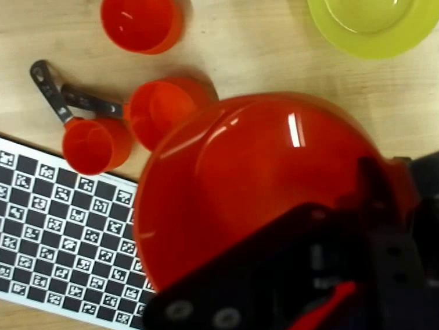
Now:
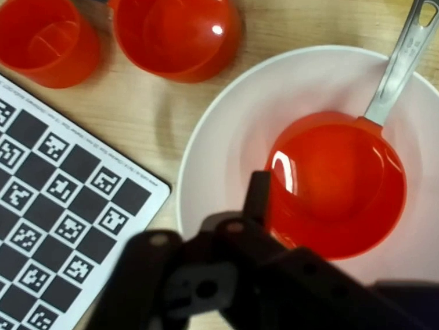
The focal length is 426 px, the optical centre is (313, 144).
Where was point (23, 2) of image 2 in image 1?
[74, 130]
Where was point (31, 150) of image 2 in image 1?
[112, 201]
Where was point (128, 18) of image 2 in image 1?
[139, 118]
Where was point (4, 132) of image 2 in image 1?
[94, 196]
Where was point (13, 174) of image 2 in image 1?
[108, 216]
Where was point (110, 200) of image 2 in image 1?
hidden
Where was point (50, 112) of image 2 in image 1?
[112, 178]
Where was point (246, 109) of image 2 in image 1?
hidden
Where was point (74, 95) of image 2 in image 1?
[123, 163]
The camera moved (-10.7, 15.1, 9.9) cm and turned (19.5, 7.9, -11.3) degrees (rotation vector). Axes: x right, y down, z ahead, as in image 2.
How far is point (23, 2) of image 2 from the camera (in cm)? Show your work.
In image 1: (74, 130)
Lens distortion: small
Corrected for the turn = (74, 130) rotated by (-19.5, -7.9, 11.3) degrees = (-26, 224)
Parallax in y = 224 - 2 = 222 px
Pixels from centre = 224 - 144 = 80 px
Depth = (focal length × move down - pixels from centre × move ahead) / parallax = (426 × 15.1 - 80 × 9.9) / 222 = (6432.6 - 792) / 222 = 5640.6 / 222 = 25.4 cm
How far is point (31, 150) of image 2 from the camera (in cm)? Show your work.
In image 1: (112, 201)
Lens distortion: small
Corrected for the turn = (112, 201) rotated by (-19.5, -7.9, 11.3) degrees = (-16, 316)
Parallax in y = 316 - 150 = 166 px
Pixels from centre = 316 - 144 = 172 px
Depth = (focal length × move down - pixels from centre × move ahead) / parallax = (426 × 15.1 - 172 × 9.9) / 166 = (6432.6 - 1702.8) / 166 = 4729.8 / 166 = 28.5 cm
